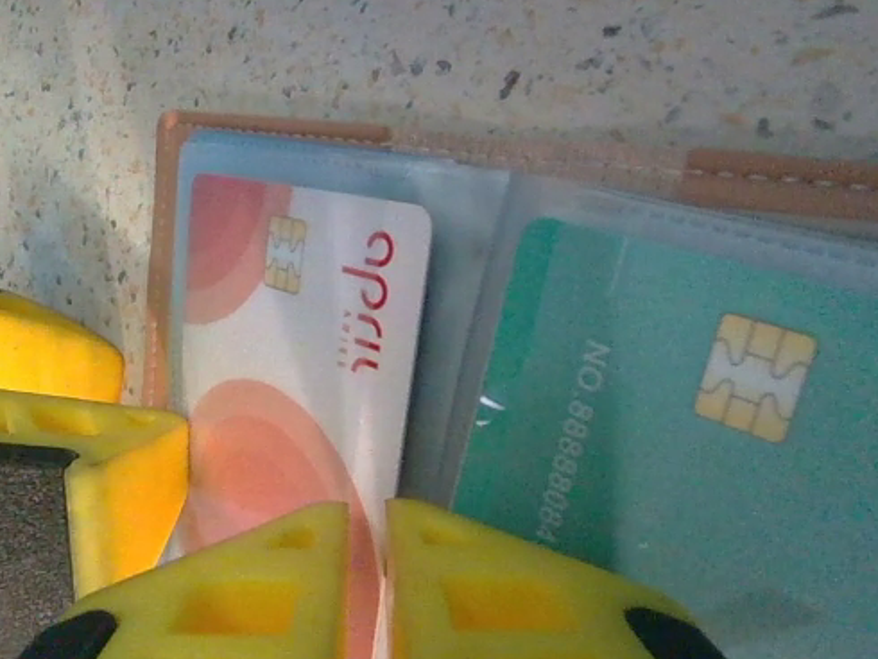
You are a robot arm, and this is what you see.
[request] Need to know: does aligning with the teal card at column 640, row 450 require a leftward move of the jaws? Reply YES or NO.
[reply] NO.
